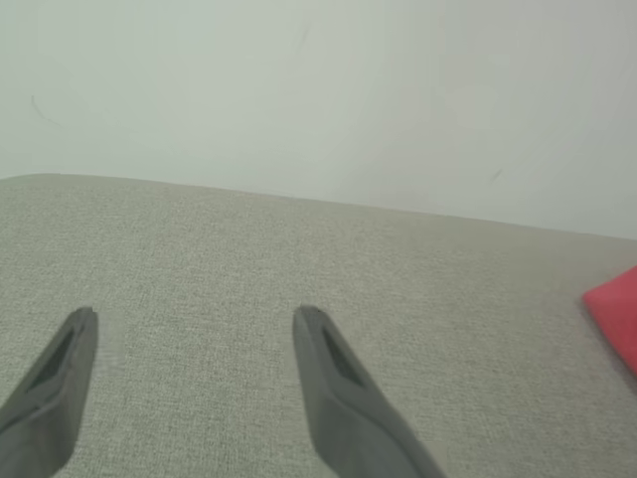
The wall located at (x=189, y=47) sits 570 millimetres from the camera.
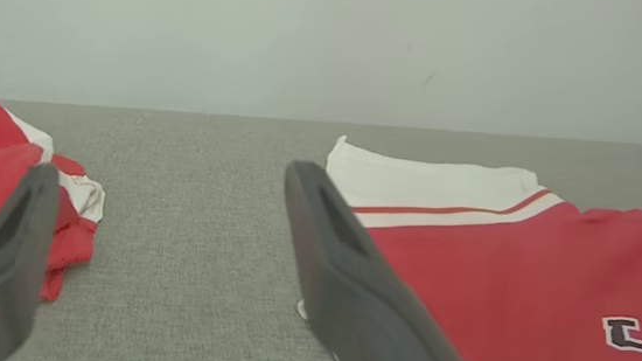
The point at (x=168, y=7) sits 582 millimetres from the camera.
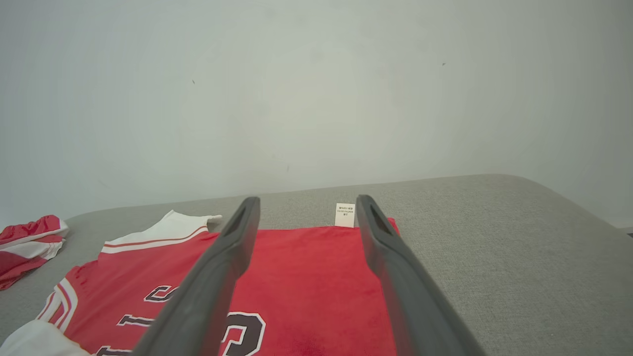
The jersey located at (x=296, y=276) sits 264 millimetres from the camera.
